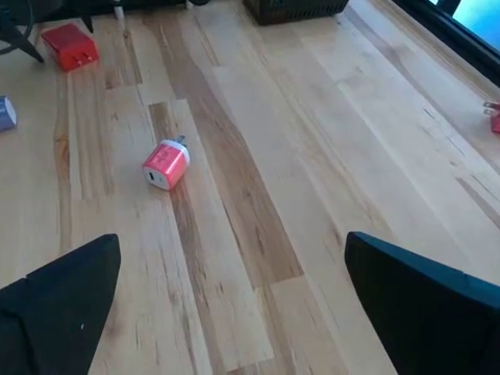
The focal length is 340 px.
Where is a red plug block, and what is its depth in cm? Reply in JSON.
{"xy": [70, 45], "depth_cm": 40.4}
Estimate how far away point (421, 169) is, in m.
0.33
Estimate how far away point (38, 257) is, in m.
0.27
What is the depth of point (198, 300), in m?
0.25
